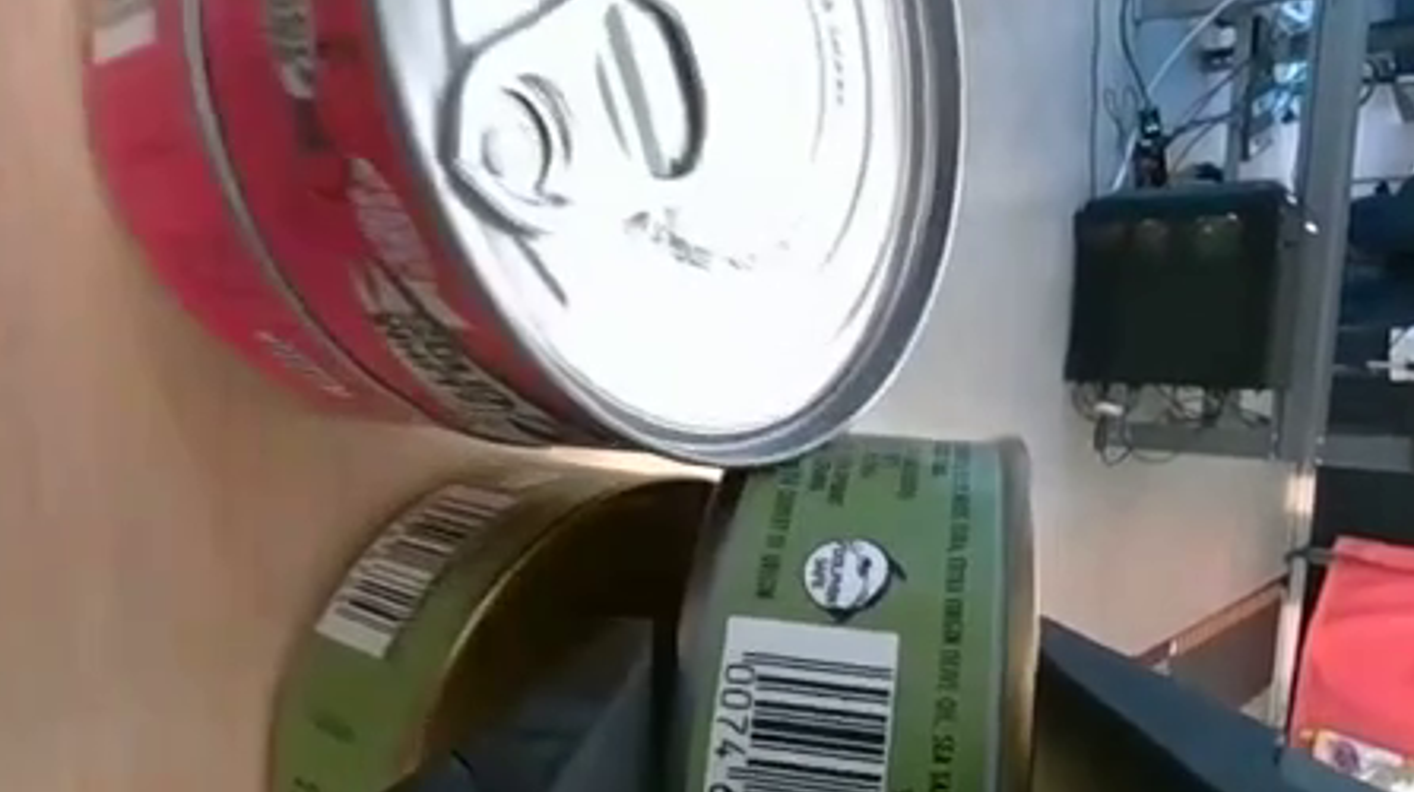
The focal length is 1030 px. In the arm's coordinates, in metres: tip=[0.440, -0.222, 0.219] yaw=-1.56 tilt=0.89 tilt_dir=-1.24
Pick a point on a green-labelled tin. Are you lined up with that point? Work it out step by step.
Green-labelled tin: at (841, 717)
Spot straight below the gripper: (614, 603)
Offset right in the image ≈ -0.016 m (as if seen from straight overhead; perspective puts the point's pixel right of the landing spot)
Offset up in the image ≈ -0.001 m
Image right, in the arm's axes = (cos(yaw), sin(yaw)) = (cos(-1.56), sin(-1.56)) = (0.011, -1.000)
Image up, in the arm's axes = (-sin(yaw), cos(yaw)) = (1.000, 0.011)
Move = offset right * image right + offset up * image up = -0.016 * (0.011, -1.000) + (-0.001) * (1.000, 0.011) = (-0.001, 0.016) m
New position = tip + move = (0.440, -0.222) + (-0.001, 0.016) = (0.439, -0.206) m
Distance to move = sqrt((-0.001)^2 + 0.016^2) = 0.016 m
Lined up (within 0.02 m)? 0.016 < 0.02, so yes
